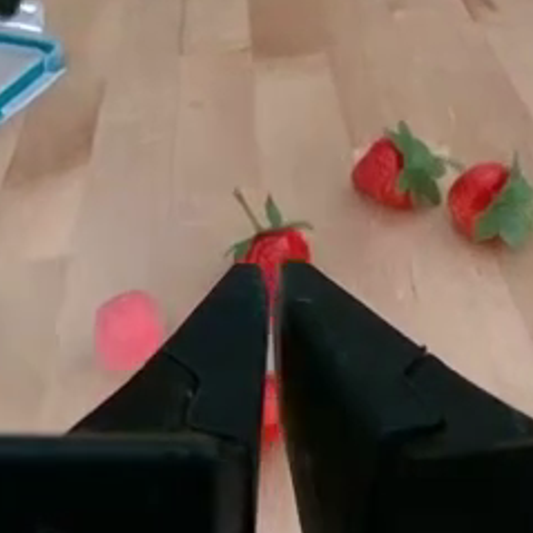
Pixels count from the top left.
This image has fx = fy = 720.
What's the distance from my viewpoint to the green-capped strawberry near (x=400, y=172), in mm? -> Approximately 314 mm.
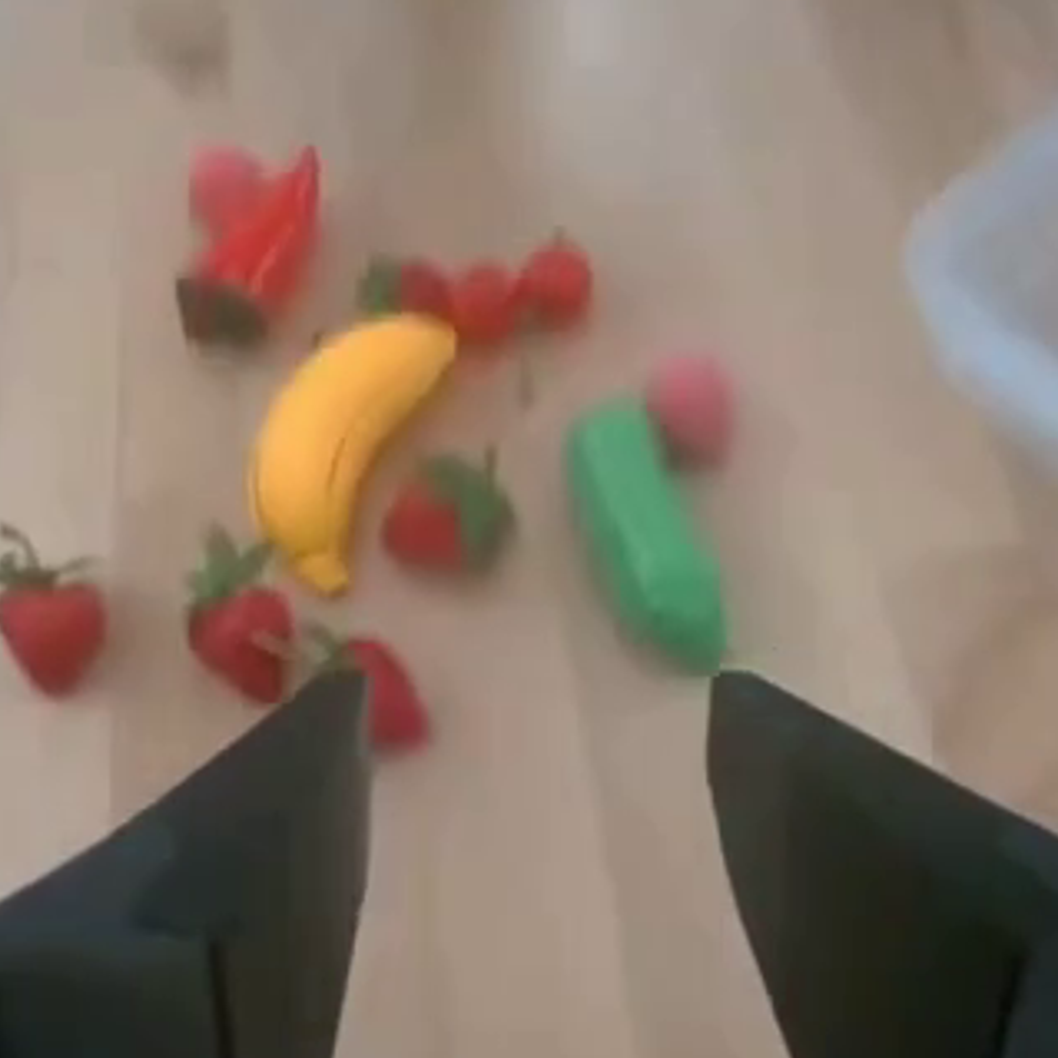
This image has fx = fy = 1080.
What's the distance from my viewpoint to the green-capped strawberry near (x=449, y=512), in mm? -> Approximately 322 mm.
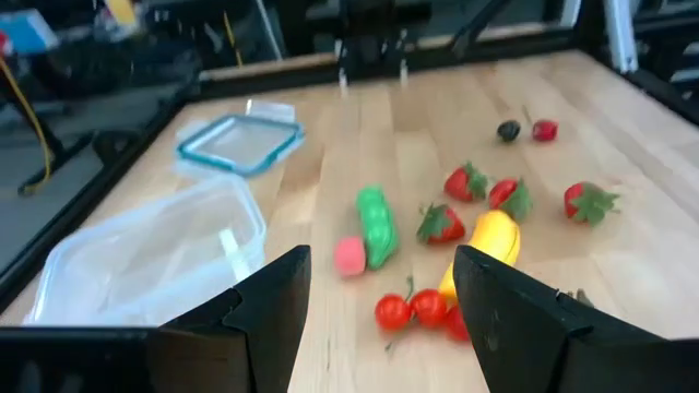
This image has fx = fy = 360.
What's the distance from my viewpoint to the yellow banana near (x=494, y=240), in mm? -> Approximately 267 mm.
